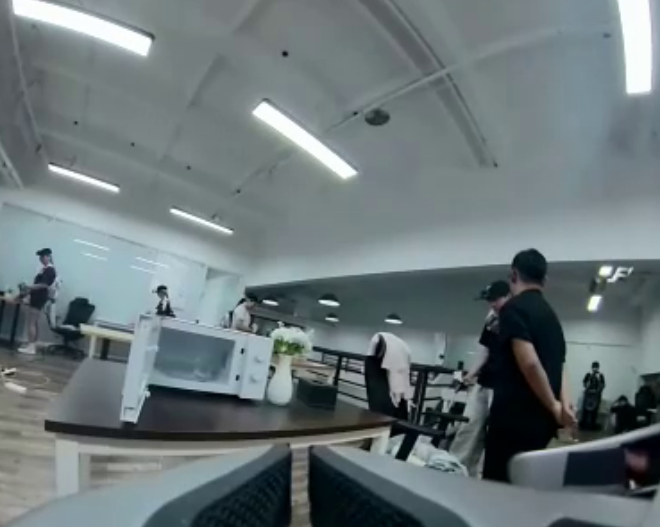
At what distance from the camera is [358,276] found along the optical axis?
426.0 centimetres

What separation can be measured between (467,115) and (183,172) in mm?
4785

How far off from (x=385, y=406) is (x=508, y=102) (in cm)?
310.4

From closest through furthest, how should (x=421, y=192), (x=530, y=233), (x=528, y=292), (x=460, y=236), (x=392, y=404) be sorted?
(x=528, y=292) < (x=392, y=404) < (x=530, y=233) < (x=460, y=236) < (x=421, y=192)

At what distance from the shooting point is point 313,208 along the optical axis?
17.556 ft

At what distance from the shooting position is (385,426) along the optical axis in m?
1.00

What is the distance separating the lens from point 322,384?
1089 mm

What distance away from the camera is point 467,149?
307.6 cm

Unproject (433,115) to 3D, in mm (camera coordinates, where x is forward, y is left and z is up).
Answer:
(2893, -1171, 1698)

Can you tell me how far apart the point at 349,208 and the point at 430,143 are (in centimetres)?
175.5

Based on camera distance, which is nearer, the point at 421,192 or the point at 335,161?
the point at 335,161

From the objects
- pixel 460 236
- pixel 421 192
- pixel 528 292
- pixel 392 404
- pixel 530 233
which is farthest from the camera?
pixel 421 192

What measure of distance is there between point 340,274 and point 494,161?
275.4 centimetres

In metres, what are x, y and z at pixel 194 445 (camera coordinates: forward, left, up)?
(0.505, 0.325, -0.431)

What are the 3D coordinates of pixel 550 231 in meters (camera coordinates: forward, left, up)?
(2.579, -2.385, 0.429)

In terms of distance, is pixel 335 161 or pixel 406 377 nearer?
pixel 406 377

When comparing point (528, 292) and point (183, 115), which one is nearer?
point (528, 292)

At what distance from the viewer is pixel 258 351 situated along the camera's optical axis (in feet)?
3.12

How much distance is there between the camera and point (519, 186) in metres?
2.94

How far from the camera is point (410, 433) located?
1094 millimetres

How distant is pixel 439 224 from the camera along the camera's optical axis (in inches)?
138.46

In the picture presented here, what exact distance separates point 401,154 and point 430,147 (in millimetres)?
402

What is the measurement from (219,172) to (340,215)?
240.7 cm
